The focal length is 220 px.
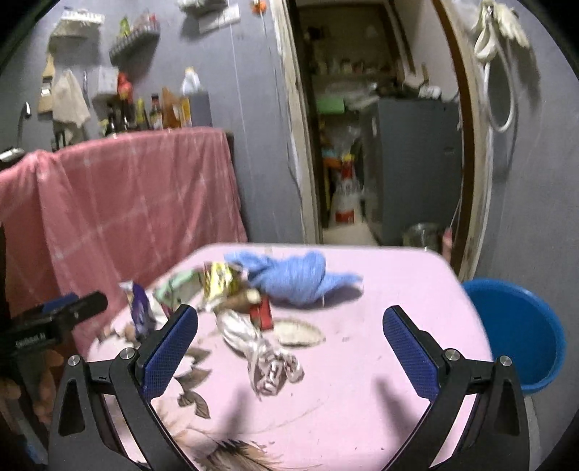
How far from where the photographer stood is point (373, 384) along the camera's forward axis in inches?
5.50

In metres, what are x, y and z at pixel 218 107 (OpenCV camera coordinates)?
(-0.248, -0.478, 0.665)

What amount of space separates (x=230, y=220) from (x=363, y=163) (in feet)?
3.672

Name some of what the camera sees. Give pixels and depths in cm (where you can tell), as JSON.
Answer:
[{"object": "blue cloth", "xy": [293, 275], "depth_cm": 22.8}, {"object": "crumpled clear plastic wrapper", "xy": [268, 359]}, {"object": "blue plastic basin", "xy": [521, 333]}]

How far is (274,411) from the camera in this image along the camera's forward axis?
131 millimetres

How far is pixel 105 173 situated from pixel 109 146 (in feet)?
0.160

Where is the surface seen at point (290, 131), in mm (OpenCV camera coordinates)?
(12, -364, 679)

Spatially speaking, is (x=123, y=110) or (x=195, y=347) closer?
(x=195, y=347)

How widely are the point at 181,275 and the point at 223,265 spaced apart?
61mm

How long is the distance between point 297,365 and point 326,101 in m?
1.879

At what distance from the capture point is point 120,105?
0.512m

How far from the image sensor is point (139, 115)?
24.14 inches

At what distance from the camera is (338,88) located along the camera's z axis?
5.048ft

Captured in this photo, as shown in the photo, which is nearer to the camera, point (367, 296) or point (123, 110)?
point (367, 296)

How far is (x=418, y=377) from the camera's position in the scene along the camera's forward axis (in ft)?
0.211

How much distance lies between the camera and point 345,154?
5.655ft

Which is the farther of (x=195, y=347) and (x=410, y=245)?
(x=410, y=245)

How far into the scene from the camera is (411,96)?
35.03 inches
